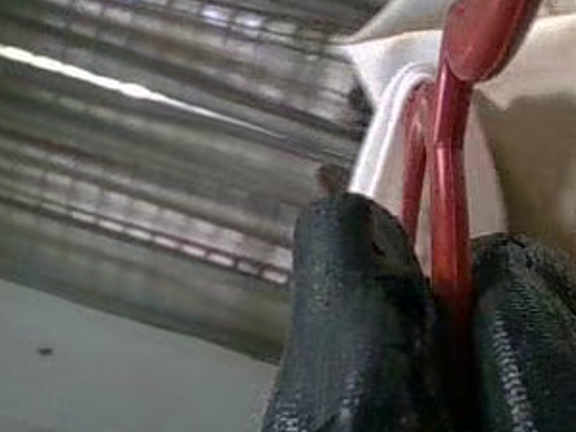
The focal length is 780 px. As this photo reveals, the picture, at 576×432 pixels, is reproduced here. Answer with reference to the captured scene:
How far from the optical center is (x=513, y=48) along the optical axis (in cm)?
7.1

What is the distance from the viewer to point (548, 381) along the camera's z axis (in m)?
0.063

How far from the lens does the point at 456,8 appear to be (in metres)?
0.078

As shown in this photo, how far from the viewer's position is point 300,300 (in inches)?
3.01

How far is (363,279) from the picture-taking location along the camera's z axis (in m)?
0.074

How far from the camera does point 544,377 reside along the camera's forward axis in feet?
0.209

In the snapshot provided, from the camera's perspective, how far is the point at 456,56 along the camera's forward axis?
2.95 inches

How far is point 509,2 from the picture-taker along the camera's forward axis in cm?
6.8
